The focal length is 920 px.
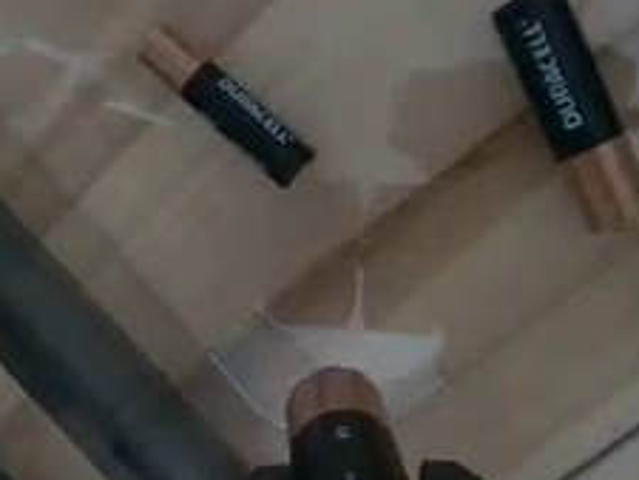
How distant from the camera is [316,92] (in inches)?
8.03

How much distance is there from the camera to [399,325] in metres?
0.206

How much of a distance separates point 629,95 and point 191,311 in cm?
10.4

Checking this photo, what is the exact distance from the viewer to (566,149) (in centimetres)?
18.4

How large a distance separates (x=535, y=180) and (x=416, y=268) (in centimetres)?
3.1

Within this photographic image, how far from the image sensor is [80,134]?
0.213 metres

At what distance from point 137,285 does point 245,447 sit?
46 millimetres

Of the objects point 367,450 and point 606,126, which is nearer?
point 367,450

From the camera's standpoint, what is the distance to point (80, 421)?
21.5 cm

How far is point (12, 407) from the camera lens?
220 mm

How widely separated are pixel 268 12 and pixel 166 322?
0.239ft

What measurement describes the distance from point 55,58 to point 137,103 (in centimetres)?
2.2

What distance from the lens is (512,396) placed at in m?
0.204

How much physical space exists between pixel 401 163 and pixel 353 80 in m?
0.020

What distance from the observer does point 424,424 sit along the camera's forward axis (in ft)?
0.681

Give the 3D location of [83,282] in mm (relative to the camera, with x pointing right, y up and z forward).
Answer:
(-56, -10, 216)

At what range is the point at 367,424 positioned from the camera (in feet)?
0.354

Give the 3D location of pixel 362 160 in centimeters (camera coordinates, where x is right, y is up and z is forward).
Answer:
(0.9, 1.7, 20.4)

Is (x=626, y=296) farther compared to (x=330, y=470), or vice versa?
(x=626, y=296)

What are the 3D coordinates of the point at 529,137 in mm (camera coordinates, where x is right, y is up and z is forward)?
(43, 21, 198)

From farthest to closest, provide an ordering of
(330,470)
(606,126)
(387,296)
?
(387,296) → (606,126) → (330,470)

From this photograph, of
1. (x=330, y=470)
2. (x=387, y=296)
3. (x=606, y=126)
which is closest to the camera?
(x=330, y=470)
